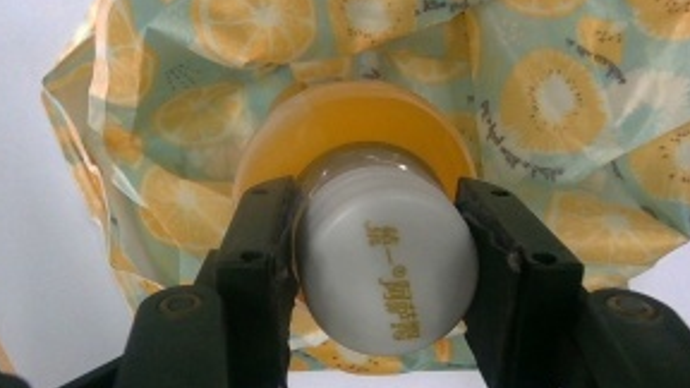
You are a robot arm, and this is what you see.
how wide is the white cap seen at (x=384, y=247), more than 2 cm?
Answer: Yes
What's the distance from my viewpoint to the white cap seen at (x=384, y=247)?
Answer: 8.6 cm
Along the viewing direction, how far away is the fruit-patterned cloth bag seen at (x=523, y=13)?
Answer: 23.1 cm
